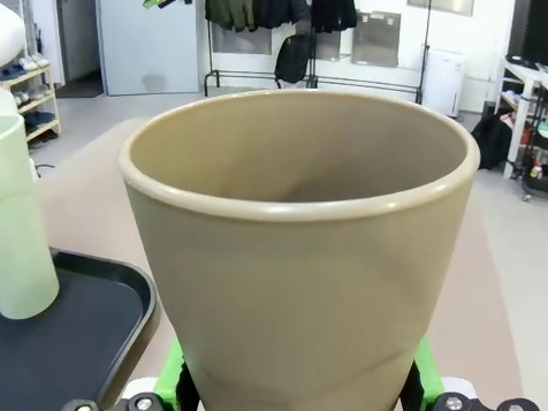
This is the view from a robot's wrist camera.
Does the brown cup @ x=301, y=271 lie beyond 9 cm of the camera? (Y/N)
N
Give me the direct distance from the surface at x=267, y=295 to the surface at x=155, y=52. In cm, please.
417
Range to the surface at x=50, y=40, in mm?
4119
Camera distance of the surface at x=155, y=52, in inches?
149
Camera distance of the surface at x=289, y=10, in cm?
332
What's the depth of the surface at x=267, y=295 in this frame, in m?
0.07
